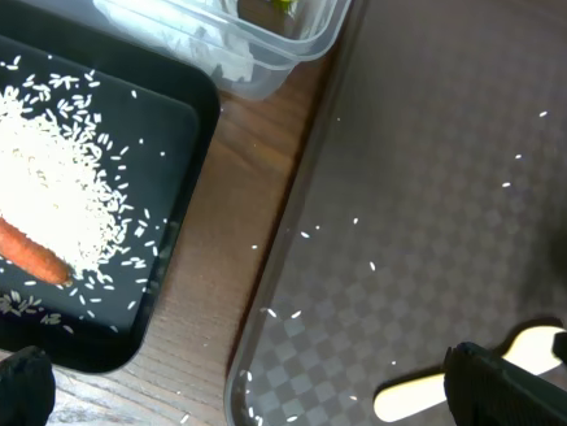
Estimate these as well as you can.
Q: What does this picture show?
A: It shows a black tray of white rice with an orange carrot-like item, next to a clear plastic container and a large dark tray with scattered grains and a pale utensil, on a wooden surface.
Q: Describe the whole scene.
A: A black tray holding a pile of white rice and an orange carrot-like item sits on a wooden surface at the left, with a clear plastic container above it. To the right is a large dark brown tray with a checkered texture, scattered with loose grains. A pale, light-colored utensil lies at its lower right, and dark gripper parts show at the bottom edges.
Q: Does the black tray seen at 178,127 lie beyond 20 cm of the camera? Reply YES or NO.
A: YES
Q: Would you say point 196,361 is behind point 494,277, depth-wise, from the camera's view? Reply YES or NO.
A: NO
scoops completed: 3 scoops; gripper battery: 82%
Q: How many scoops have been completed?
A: 3 scoops
